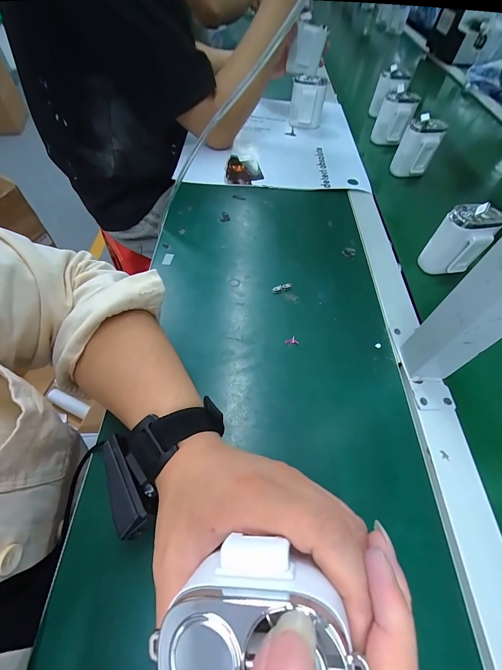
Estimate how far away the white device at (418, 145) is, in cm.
51.5
